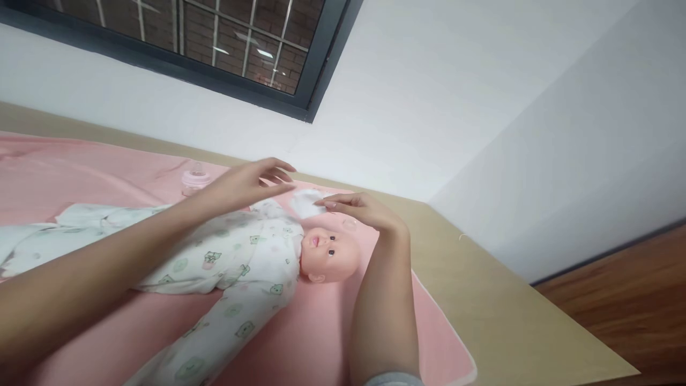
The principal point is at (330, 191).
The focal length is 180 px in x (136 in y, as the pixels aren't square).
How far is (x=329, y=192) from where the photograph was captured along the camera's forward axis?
1.917 feet

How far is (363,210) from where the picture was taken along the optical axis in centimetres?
26.4

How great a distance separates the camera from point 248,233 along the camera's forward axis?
266 mm

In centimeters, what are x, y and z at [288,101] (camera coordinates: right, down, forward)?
(-15.6, -44.2, 64.9)

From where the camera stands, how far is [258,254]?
0.25 m

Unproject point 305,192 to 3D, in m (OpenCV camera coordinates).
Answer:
(-0.042, 0.003, 0.287)

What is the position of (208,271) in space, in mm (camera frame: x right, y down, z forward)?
(-157, 138, 226)

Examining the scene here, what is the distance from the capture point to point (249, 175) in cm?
19.9

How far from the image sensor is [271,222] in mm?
310

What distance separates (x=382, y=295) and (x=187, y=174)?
1.440ft

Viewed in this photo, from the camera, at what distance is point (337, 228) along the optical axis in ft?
1.70

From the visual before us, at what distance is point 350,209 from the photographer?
269 millimetres

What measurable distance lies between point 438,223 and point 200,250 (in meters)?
0.83

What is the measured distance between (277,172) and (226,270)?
187 millimetres

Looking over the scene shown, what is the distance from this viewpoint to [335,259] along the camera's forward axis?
0.899 feet
